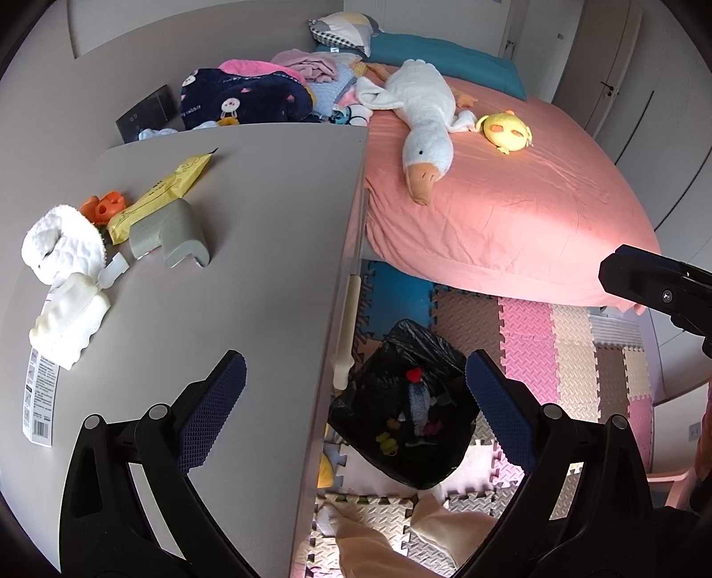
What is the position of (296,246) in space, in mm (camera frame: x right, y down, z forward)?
(-45, -27, 196)

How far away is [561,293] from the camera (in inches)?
36.07

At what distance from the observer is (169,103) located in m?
0.420

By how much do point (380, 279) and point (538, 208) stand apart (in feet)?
2.087

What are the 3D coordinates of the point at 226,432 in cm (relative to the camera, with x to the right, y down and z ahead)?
(-7.5, 8.5, 12.8)

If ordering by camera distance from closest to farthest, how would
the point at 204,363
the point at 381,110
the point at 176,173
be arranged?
the point at 204,363 → the point at 176,173 → the point at 381,110

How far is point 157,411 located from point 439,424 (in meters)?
0.850

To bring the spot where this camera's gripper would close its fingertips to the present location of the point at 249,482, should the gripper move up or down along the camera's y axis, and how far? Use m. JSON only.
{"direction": "down", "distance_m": 0.076}

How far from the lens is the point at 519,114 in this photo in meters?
1.084

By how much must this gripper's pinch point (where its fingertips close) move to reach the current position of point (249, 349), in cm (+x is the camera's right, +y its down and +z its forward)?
(-6.5, 0.5, 2.5)

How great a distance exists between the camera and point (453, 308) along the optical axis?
100.8 centimetres

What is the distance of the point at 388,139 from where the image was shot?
0.753 m

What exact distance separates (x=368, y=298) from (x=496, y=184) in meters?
0.599

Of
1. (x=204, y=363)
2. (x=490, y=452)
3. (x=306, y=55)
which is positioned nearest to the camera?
(x=204, y=363)

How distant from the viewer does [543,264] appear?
0.808 meters

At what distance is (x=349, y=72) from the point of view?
81.4 cm

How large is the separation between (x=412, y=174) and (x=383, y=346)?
44.8cm

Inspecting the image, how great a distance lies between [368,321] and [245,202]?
0.796 metres

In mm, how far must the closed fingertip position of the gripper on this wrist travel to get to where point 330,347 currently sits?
41

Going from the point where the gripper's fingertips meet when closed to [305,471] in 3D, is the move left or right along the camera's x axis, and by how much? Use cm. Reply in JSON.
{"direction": "left", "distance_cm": 2.8}

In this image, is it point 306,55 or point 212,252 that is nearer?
point 212,252

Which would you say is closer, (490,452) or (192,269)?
(192,269)

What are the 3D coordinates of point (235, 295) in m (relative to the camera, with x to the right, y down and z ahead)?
(-0.082, 0.007, 0.173)

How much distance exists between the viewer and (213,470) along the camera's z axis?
0.377 ft

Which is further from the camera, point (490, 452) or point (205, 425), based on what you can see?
point (490, 452)

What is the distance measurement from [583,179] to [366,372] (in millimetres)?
1183

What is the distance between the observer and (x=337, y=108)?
671 millimetres
